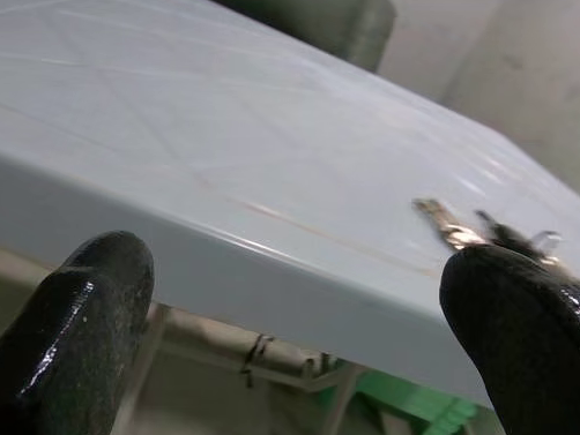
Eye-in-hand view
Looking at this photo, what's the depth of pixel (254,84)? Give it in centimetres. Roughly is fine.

44 centimetres

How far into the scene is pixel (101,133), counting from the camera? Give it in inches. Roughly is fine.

8 inches

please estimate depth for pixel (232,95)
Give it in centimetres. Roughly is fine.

38 centimetres

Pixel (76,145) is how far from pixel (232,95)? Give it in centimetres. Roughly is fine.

20 centimetres

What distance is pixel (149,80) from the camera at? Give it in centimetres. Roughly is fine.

32 centimetres

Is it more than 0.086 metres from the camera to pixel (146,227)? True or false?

true

